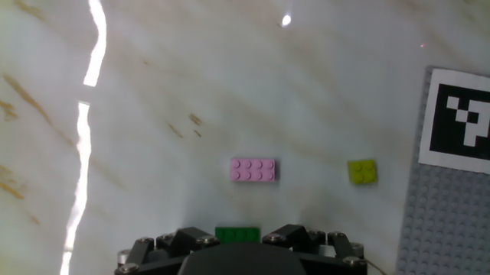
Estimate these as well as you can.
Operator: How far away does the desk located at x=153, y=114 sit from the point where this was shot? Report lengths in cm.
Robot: About 25.8 centimetres.
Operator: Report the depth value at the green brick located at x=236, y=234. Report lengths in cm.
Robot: About 25.3 centimetres.
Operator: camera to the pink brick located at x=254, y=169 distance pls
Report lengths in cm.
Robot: About 24.9 centimetres.
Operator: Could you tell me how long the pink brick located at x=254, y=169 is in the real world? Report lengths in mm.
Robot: About 33 millimetres.
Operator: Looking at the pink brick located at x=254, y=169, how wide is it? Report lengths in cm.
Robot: About 1.6 centimetres.
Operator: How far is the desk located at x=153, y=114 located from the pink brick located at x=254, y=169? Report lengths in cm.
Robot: About 8.6 centimetres.
